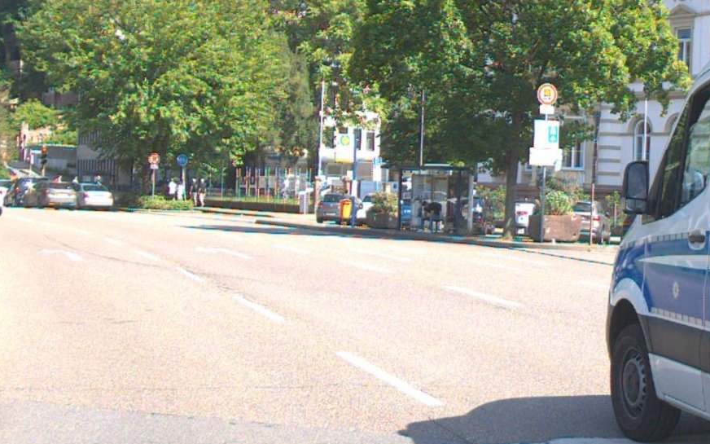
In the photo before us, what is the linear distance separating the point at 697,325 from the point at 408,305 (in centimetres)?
1004

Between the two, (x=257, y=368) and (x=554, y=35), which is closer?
(x=257, y=368)

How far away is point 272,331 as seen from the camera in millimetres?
14022

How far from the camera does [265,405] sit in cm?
948

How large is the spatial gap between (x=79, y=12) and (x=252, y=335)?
6690cm

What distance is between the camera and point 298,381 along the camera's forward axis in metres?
10.5

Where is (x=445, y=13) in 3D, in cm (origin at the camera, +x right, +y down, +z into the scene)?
(267, -588, 3873)

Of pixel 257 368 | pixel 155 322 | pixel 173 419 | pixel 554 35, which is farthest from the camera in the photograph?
pixel 554 35

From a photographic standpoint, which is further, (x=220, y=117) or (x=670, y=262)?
(x=220, y=117)

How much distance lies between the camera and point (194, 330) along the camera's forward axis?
1415cm

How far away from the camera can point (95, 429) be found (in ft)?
28.6

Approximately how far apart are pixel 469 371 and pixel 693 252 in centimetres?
420

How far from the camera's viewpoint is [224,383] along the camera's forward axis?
10.4 meters

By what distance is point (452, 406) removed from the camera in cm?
934

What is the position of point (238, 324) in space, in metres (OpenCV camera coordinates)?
(-1.27, 1.08, 14.77)

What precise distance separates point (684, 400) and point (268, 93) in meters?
73.0

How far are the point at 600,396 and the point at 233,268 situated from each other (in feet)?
48.9

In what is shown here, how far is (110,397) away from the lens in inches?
388

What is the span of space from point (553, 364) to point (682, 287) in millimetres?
4132

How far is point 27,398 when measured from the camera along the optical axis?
9.89 m

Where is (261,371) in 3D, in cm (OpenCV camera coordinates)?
(-77, 118, 1118)

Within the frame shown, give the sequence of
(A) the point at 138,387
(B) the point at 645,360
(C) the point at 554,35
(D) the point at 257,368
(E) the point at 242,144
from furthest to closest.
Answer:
(E) the point at 242,144 > (C) the point at 554,35 > (D) the point at 257,368 > (A) the point at 138,387 > (B) the point at 645,360

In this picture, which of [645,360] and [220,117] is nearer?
[645,360]
